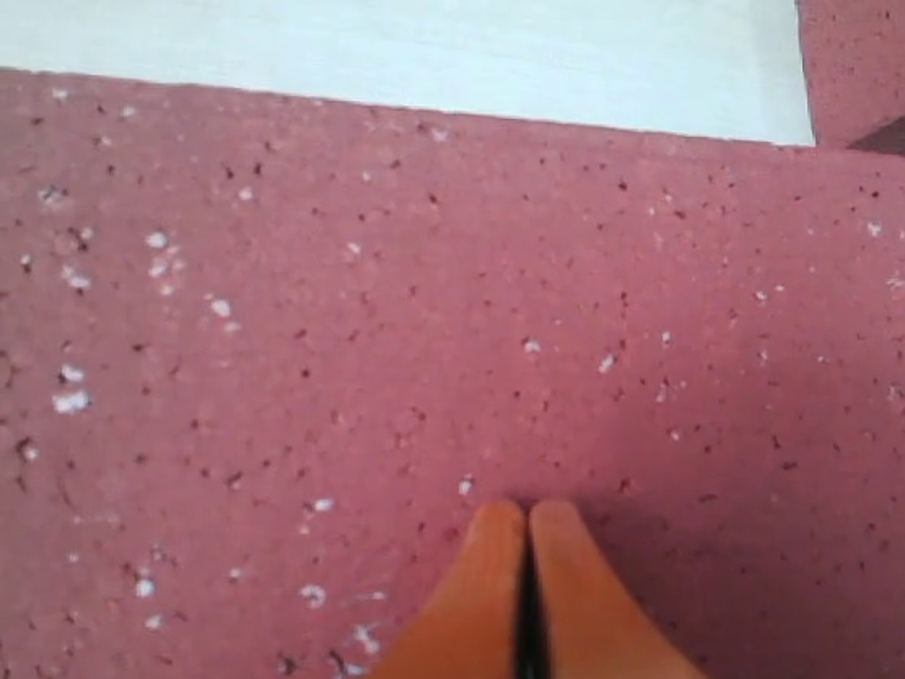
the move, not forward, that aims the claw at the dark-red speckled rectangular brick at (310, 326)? Left by 3.2 centimeters and up by 3.5 centimeters
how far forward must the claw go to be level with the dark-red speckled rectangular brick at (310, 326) 0.9 centimeters
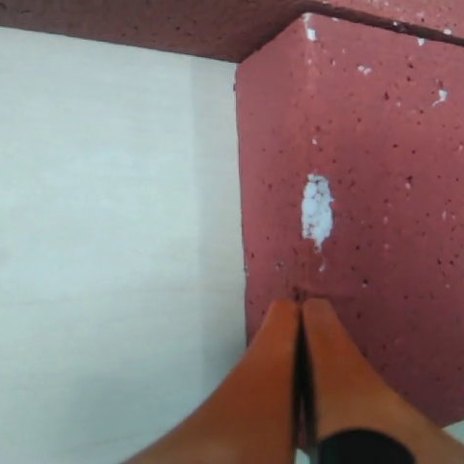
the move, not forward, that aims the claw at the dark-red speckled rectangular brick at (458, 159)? Right by 4.8 centimeters and up by 3.6 centimeters
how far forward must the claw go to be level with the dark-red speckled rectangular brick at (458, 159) 3.9 centimeters
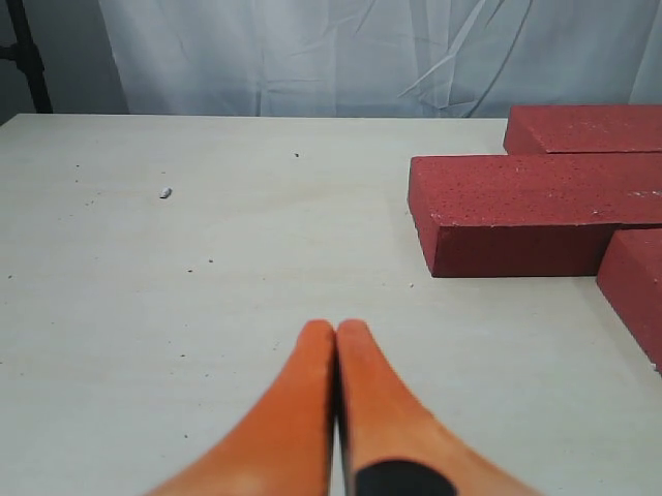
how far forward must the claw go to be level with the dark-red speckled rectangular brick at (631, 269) 22.1 centimeters
